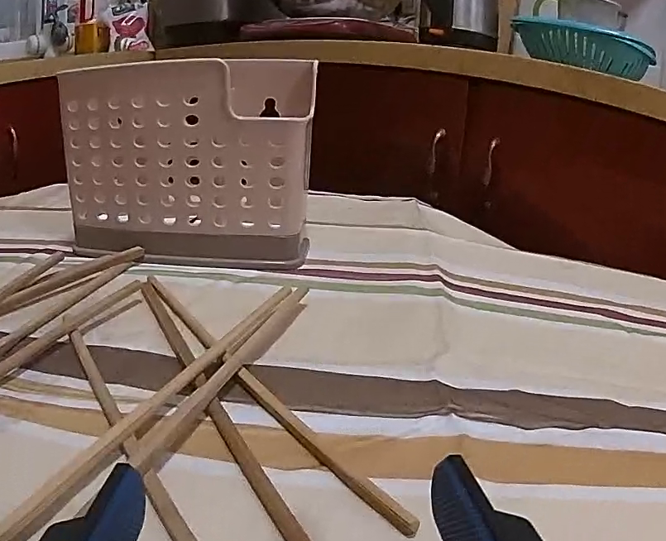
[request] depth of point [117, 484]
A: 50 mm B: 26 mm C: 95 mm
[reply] C
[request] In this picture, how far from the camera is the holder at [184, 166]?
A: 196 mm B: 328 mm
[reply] B
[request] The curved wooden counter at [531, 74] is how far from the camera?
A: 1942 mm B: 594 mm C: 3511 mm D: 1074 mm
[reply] B
